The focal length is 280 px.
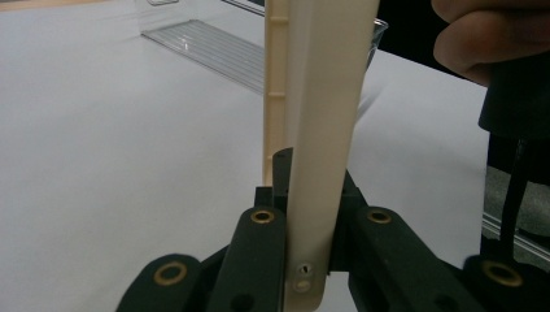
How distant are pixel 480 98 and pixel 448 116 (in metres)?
0.10

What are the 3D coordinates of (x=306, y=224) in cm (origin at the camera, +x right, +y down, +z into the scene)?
(0.8, 1.7, 7.2)

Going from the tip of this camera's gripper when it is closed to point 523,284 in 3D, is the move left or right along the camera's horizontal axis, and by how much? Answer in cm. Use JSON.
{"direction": "right", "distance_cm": 3.7}

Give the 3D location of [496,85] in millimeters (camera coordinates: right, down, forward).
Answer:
(80, -26, 102)

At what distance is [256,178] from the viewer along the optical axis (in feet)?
0.63

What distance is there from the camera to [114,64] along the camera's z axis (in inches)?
10.71

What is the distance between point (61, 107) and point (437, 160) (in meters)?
0.31

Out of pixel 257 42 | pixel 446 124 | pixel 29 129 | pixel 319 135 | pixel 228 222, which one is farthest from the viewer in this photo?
pixel 257 42

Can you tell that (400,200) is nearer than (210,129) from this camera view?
Yes

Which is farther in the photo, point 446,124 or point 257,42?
point 257,42

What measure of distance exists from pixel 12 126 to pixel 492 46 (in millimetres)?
268

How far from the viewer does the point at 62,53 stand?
10.65 inches

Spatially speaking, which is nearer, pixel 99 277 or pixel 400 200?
pixel 99 277

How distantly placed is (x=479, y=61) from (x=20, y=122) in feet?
0.87

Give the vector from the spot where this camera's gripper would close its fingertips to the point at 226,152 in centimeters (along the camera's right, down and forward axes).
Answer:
(-4.6, -1.0, 9.4)

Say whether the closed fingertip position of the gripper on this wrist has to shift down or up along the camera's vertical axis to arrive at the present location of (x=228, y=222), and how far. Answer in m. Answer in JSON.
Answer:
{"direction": "down", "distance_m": 0.031}

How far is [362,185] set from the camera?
0.21 meters

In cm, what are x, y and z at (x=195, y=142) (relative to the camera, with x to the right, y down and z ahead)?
(-6.0, -1.0, 20.9)

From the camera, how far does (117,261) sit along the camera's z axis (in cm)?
13.6

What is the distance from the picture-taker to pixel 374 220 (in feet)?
0.23

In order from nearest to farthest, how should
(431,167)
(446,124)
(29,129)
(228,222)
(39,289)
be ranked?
1. (39,289)
2. (228,222)
3. (29,129)
4. (431,167)
5. (446,124)

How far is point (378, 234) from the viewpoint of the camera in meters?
0.07

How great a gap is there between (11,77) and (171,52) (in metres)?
0.14

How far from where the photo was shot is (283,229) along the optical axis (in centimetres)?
6.8

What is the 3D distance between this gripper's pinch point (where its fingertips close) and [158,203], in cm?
9.6

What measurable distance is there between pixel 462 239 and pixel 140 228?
0.20 meters

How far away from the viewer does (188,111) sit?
9.31 inches
